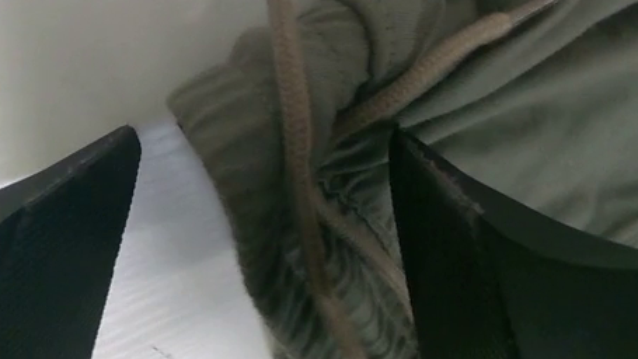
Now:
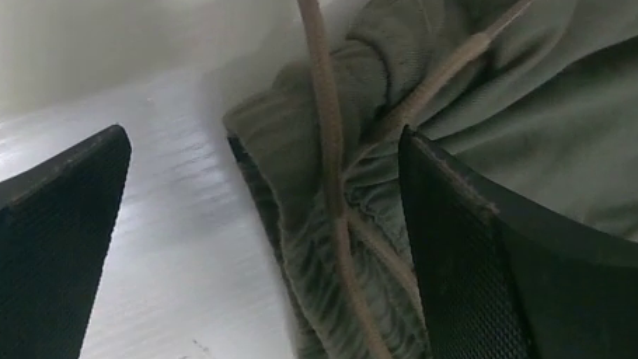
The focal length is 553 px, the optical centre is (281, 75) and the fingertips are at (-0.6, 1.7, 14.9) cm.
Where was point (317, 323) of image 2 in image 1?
[287, 342]
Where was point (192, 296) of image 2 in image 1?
[148, 299]
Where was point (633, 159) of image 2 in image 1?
out of view
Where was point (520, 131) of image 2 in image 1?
[528, 104]
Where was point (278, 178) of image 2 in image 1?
[228, 177]
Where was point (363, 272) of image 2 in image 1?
[343, 276]
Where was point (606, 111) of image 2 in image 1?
[626, 77]
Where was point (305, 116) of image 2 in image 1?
[264, 97]
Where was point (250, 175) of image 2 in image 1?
[207, 163]
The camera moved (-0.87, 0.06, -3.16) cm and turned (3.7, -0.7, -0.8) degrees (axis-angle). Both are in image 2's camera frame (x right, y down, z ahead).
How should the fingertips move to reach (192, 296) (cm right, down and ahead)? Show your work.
Same point in image 1: (148, 299)
Lens distortion: small
With the camera's turn undone = (148, 299) rotated by (-3.7, 0.7, 0.8) degrees = (148, 339)
Shift in x = 148 - 192 = -44 px
Pixels from centre = 148 - 281 = -133 px
Depth = (focal length * move right - pixels from centre * move ahead) / shift = (553 * (-0.87) - (-133) * (-3.16)) / (-44) = (-481.11 - 420.28) / (-44) = -901.39 / (-44) = 20.5 cm
Right of the camera = (x - centre x) * depth / focal length = (192 - 281) * 20.5 / 553 = -3.3 cm
Down from the camera = (y - centre y) * depth / focal length = (296 - 75) * 20.5 / 553 = 8.2 cm
Offset = (right, down, depth) - fingertips = (-3.3, 8.2, 20.5) - (-0.6, 1.7, 14.9) = (-2.7, 6.5, 5.6) cm
Is that point where the fingertips would close? no
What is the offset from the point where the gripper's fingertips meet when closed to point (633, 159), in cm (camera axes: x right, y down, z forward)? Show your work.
Same point in image 1: out of view, so can't triangulate
Estimated depth ≈ 23.5 cm
Right of the camera = (x - centre x) * depth / focal length = (633 - 281) * 23.5 / 553 = 15.0 cm
Down from the camera = (y - centre y) * depth / focal length = (159 - 75) * 23.5 / 553 = 3.6 cm
Offset = (right, down, depth) - fingertips = (15.0, 3.6, 23.5) - (-0.6, 1.7, 14.9) = (15.6, 1.9, 8.6) cm
Is that point where the fingertips would close? no
